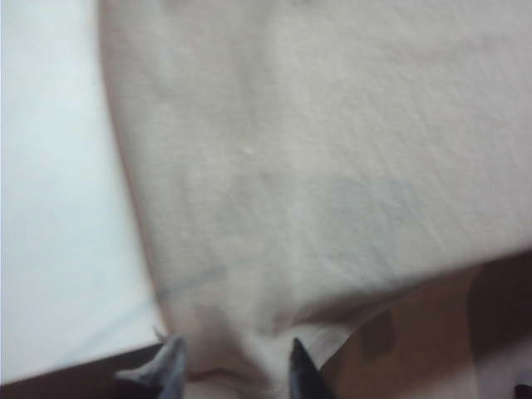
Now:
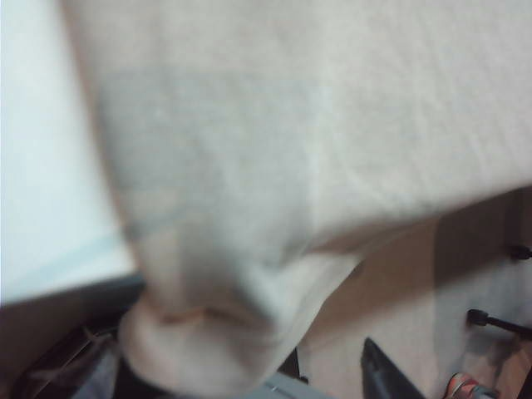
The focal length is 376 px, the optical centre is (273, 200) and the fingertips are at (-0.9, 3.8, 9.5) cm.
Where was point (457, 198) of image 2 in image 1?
[422, 274]
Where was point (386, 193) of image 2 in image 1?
[356, 274]
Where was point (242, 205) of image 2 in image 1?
[240, 289]
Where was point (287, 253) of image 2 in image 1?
[277, 324]
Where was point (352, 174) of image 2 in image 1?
[326, 262]
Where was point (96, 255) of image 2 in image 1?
[134, 320]
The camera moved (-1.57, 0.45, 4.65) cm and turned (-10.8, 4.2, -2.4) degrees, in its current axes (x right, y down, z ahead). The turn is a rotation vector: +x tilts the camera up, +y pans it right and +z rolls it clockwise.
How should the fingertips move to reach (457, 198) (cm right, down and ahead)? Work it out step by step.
Match in image 1: (422, 274)
Lens distortion: small
Without the rotation = (422, 274) rotated by (10.8, -4.2, 2.4) degrees = (387, 207)
Shift in x = 387 - 457 = -70 px
Pixels from centre = 387 - 273 = 114 px
Depth = (focal length * move right - pixels from centre * move ahead) / shift = (376 * (-1.57) - 114 * 4.65) / (-70) = (-590.32 - 530.1) / (-70) = -1120.42 / (-70) = 16.0 cm
Right of the camera = (x - centre x) * depth / focal length = (457 - 273) * 16.0 / 376 = 7.8 cm
Down from the camera = (y - centre y) * depth / focal length = (198 - 200) * 16.0 / 376 = -0.1 cm
Offset = (right, down, depth) - fingertips = (7.8, -0.1, 16.0) - (-0.9, 3.8, 9.5) = (8.7, -3.9, 6.5) cm
If I closed now, would that point be between the fingertips? no
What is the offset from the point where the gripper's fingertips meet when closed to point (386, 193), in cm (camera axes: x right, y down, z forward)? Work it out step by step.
Match in image 1: (356, 274)
Lens distortion: small
Without the rotation = (356, 274) rotated by (10.8, -4.2, 2.4) degrees = (325, 204)
Shift in x = 325 - 386 = -61 px
Pixels from centre = 325 - 273 = 52 px
Depth = (focal length * move right - pixels from centre * move ahead) / shift = (376 * (-1.57) - 52 * 4.65) / (-61) = (-590.32 - 241.8) / (-61) = -832.12 / (-61) = 13.6 cm
Right of the camera = (x - centre x) * depth / focal length = (386 - 273) * 13.6 / 376 = 4.1 cm
Down from the camera = (y - centre y) * depth / focal length = (193 - 200) * 13.6 / 376 = -0.3 cm
Offset = (right, down, depth) - fingertips = (4.1, -0.3, 13.6) - (-0.9, 3.8, 9.5) = (5.0, -4.1, 4.1) cm
If I closed now, would that point be between the fingertips? no
